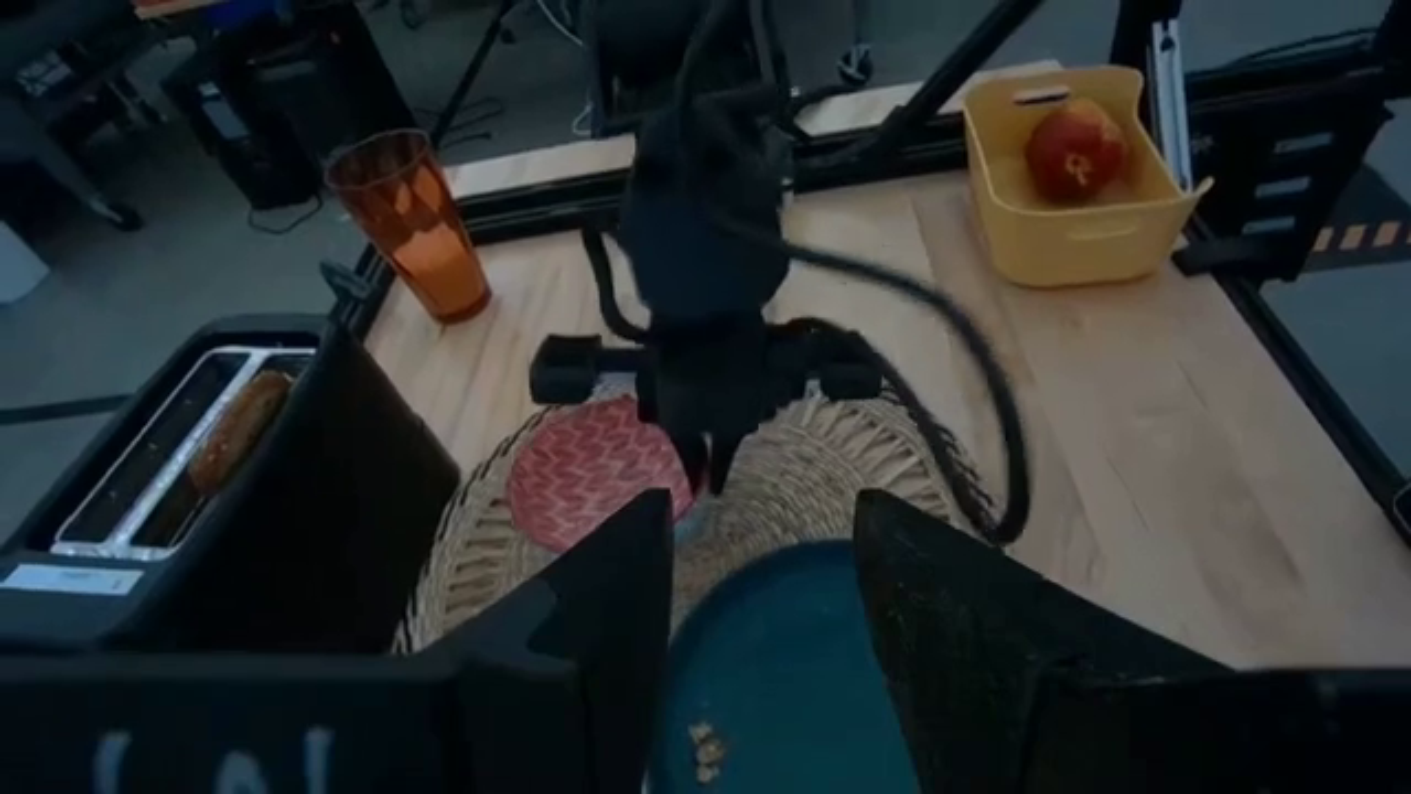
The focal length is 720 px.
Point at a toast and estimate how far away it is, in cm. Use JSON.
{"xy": [232, 431], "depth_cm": 37.3}
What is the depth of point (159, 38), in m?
3.401
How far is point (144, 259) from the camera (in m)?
2.821
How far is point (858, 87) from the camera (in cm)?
257.2
